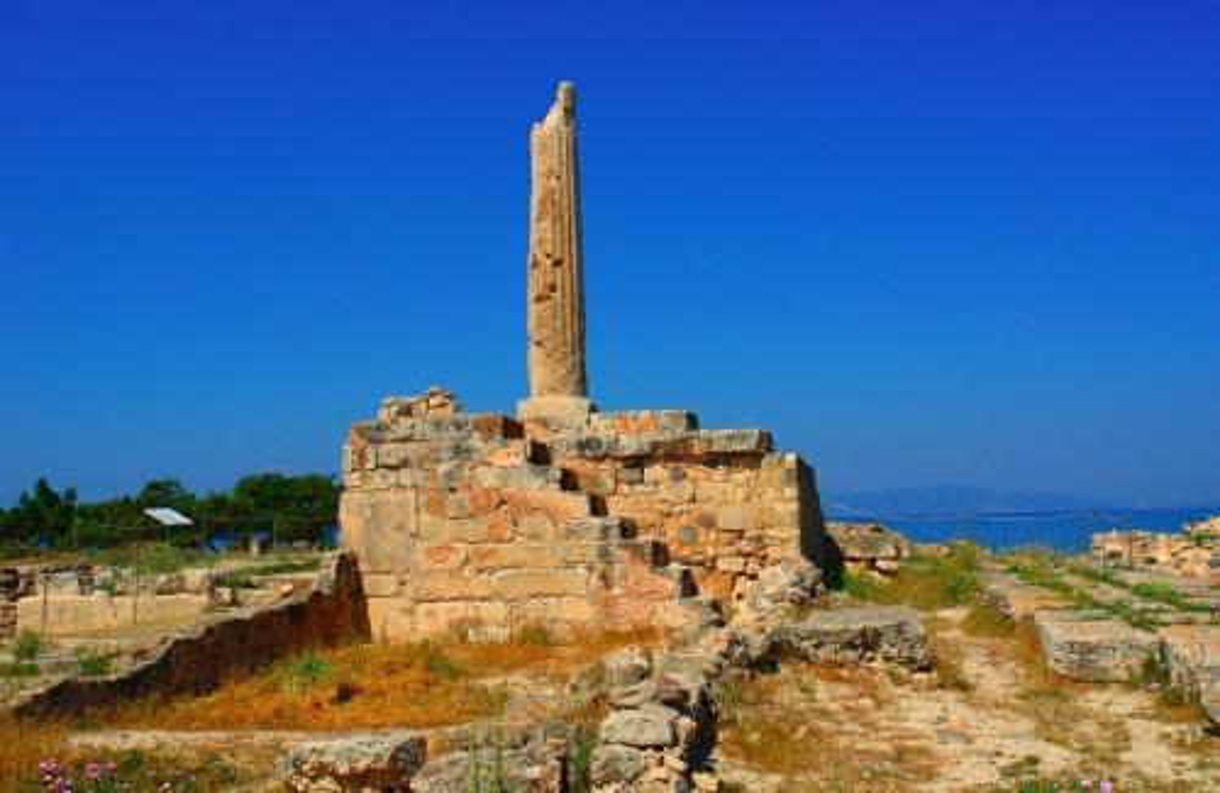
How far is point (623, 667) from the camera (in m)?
7.594
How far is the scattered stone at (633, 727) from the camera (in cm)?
591.0
